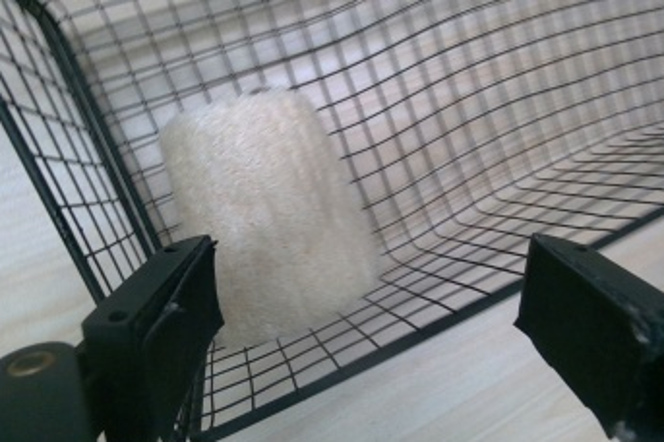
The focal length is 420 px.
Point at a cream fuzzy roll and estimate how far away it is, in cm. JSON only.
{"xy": [262, 189], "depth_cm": 13.1}
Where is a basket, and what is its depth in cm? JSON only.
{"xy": [523, 117], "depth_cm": 22.6}
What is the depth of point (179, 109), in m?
0.178
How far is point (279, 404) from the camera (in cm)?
11.5
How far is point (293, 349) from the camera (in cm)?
20.2
